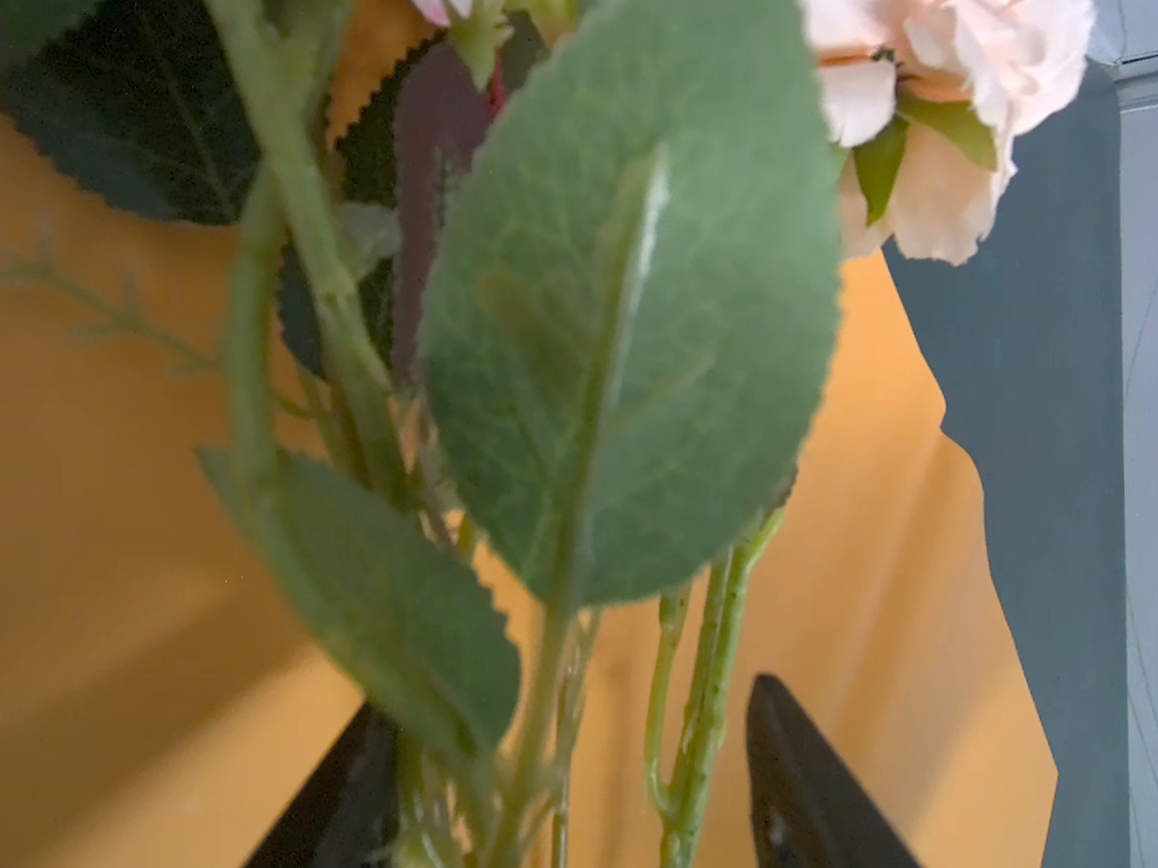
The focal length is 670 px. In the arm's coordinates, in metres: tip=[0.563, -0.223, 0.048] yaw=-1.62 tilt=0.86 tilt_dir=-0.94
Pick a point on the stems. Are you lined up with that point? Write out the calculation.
Stems: pixel (698, 728)
Going straight down, the gripper lands at: (441, 652)
Error right in the picture ≈ 0.069 m
Error up in the picture ≈ -0.035 m
Picture right, in the arm's axes = (cos(yaw), sin(yaw)) = (cos(-1.62), sin(-1.62)) = (-0.049, -0.999)
Picture up, in the arm's axes = (-sin(yaw), cos(yaw)) = (0.999, -0.049)
Move = error right × picture right + error up × picture up = 0.069 × (-0.049, -0.999) + (-0.035) × (0.999, -0.049) = (-0.038, -0.067) m
Target = tip + move = (0.563, -0.223) + (-0.038, -0.067) = (0.525, -0.290) m
Length of the move = √((-0.038)² + (-0.067)²) = 0.077 m
Lined up (within 0.02 m)? 0.077 ≥ 0.02, so no
